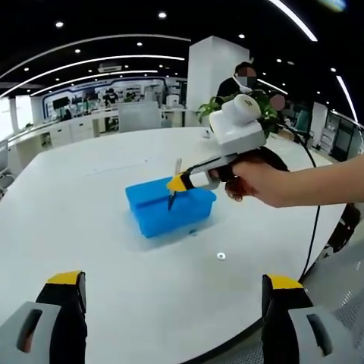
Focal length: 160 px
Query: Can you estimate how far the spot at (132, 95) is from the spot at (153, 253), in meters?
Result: I get 5.208 meters.
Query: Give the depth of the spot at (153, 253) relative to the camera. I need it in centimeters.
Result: Close to 26.2 centimeters.
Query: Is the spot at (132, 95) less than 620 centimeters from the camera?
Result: yes
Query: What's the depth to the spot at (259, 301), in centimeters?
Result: Somewhere near 18.1 centimeters.
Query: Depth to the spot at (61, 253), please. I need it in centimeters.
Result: Close to 22.9 centimeters.
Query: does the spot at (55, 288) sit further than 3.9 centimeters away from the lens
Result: yes
